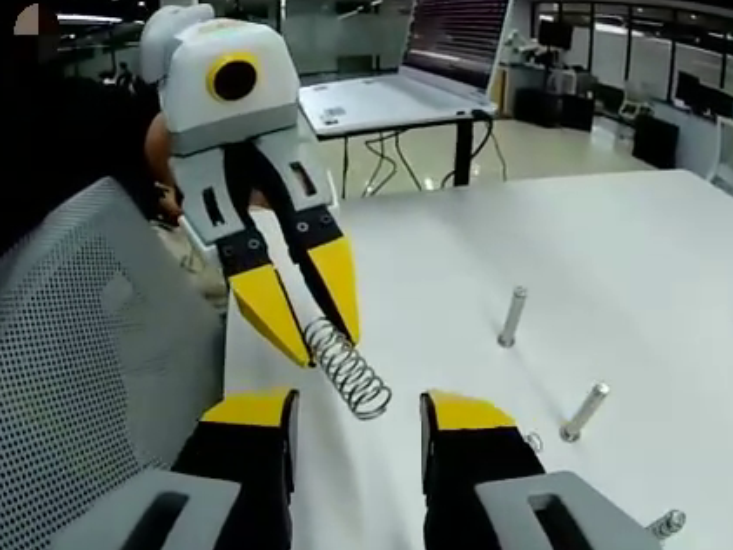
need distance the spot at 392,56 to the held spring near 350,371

6214 millimetres

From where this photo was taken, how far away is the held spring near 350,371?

142 millimetres

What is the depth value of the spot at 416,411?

262 millimetres

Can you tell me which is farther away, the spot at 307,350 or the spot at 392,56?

the spot at 392,56

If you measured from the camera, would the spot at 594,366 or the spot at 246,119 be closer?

the spot at 246,119

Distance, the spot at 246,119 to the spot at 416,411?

229 millimetres

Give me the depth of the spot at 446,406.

101 millimetres

